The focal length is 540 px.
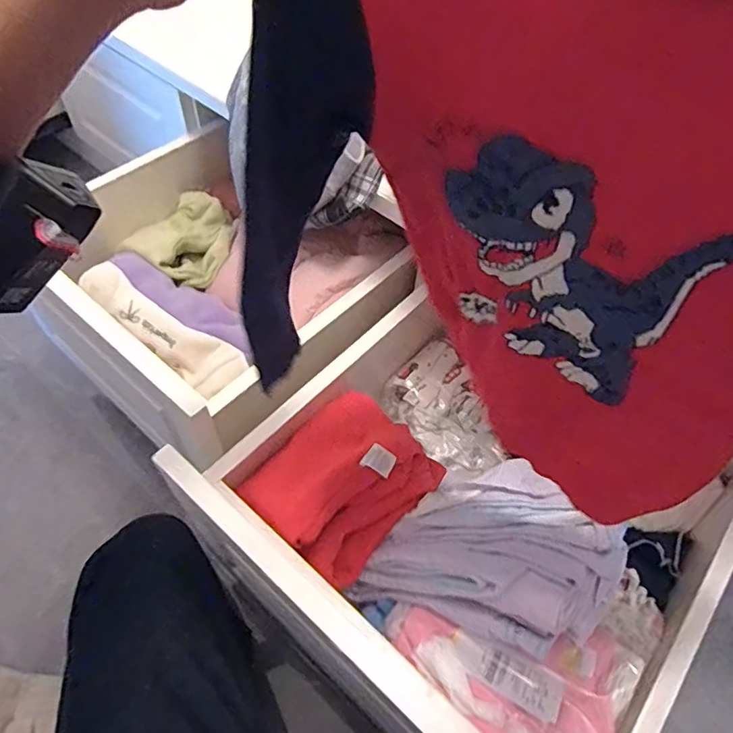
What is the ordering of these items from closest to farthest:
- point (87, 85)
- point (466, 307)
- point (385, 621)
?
point (466, 307)
point (385, 621)
point (87, 85)

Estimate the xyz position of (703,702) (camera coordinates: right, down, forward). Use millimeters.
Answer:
(478, 476, 763)

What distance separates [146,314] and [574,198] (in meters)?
0.558

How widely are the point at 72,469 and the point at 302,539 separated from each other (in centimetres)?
55.3

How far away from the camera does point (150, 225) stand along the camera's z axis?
892 mm

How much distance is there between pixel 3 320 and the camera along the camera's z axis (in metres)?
0.997

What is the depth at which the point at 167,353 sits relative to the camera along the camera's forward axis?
0.671m

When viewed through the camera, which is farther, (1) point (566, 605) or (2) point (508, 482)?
(2) point (508, 482)

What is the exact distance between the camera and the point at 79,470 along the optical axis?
2.892 feet

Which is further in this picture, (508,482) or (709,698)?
(709,698)

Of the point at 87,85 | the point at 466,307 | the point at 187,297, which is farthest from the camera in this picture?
the point at 87,85

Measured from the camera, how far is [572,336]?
0.370 m

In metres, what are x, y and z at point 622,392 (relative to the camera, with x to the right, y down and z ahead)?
(0.181, 0.018, 0.380)

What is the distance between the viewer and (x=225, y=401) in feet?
1.972

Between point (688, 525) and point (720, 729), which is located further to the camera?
point (720, 729)

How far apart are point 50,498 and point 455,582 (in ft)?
2.242

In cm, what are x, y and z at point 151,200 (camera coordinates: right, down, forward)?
(-34.6, -26.8, 86.8)

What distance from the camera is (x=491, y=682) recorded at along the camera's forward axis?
486mm

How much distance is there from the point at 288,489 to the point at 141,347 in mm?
201

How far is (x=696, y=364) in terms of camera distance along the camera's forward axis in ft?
1.117

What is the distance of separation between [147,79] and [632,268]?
1.184 meters

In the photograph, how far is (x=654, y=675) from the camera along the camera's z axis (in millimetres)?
477

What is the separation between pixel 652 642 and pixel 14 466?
36.75 inches
